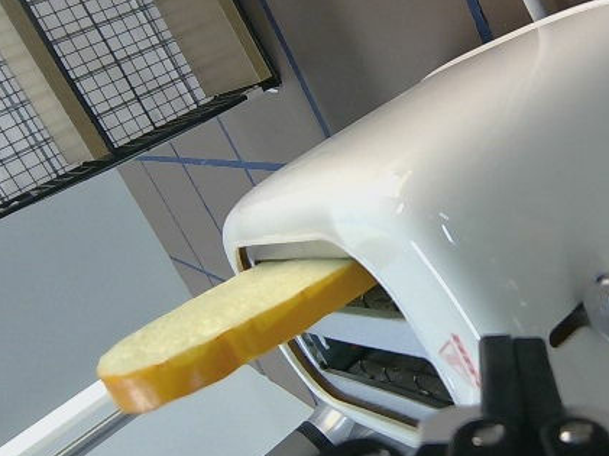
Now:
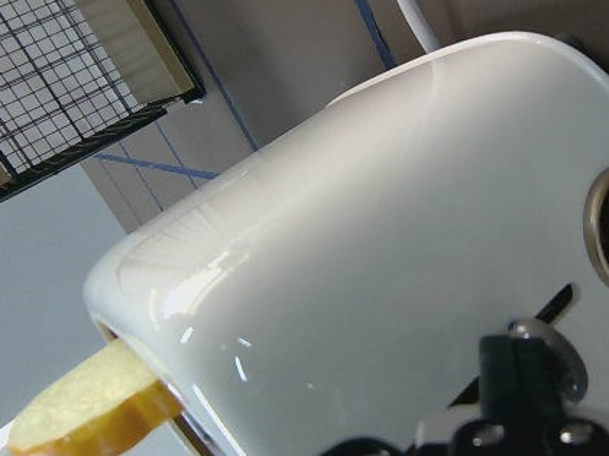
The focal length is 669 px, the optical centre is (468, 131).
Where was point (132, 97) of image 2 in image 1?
[200, 90]
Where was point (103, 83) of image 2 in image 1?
[175, 76]
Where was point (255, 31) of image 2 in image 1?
[347, 17]
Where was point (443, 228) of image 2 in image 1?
[597, 135]
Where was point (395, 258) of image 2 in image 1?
[563, 155]
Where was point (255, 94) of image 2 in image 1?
[336, 80]
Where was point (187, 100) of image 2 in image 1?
[264, 88]
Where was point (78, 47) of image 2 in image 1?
[154, 41]
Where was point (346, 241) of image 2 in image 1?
[522, 141]
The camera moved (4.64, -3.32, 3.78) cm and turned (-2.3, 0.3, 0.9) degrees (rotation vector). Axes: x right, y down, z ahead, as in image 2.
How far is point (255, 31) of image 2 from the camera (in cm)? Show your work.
In image 1: (347, 17)
Lens distortion: small
With the camera's turn undone = (347, 17) rotated by (2.3, -0.3, -0.9) degrees = (340, -9)
Shift in x = 340 - 255 = 85 px
Pixels from centre = 340 - 468 = -128 px
Depth = (focal length * move right - pixels from centre * move ahead) / shift = (669 * 4.64 - (-128) * 3.78) / 85 = (3104.16 - (-483.84)) / 85 = 3588 / 85 = 42.2 cm
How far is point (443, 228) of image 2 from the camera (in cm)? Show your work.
In image 1: (597, 135)
Lens distortion: small
With the camera's turn undone = (597, 135) rotated by (2.3, -0.3, -0.9) degrees = (593, 106)
Shift in x = 593 - 443 = 150 px
Pixels from centre = 593 - 468 = 125 px
Depth = (focal length * move right - pixels from centre * move ahead) / shift = (669 * 4.64 - 125 * 3.78) / 150 = (3104.16 - 472.5) / 150 = 2631.66 / 150 = 17.5 cm
